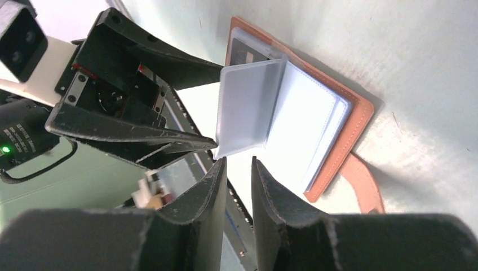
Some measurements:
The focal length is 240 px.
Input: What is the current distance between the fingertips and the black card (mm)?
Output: 113
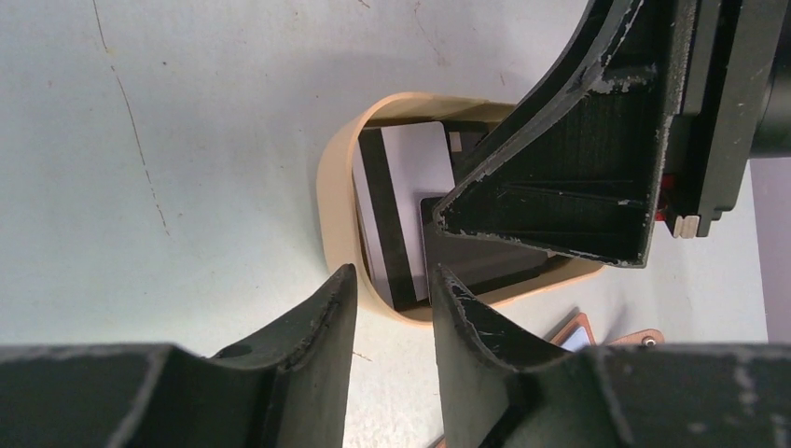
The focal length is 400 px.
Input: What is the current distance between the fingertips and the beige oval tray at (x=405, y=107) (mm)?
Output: 79
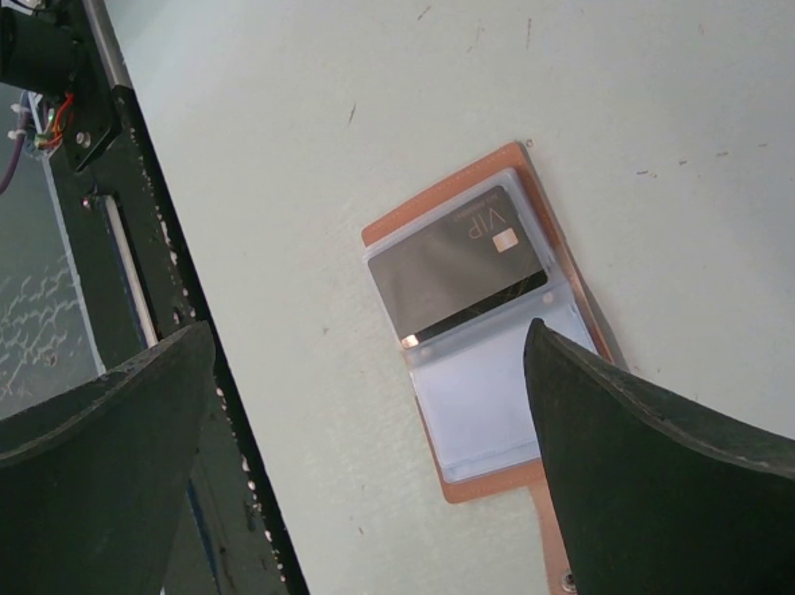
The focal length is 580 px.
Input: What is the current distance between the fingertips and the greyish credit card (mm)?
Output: 153
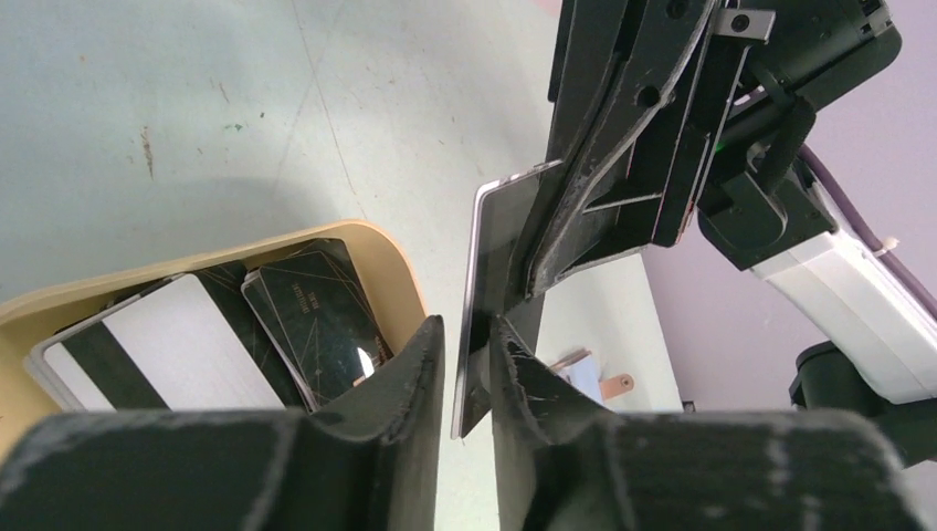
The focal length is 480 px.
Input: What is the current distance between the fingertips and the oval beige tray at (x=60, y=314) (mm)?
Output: 138
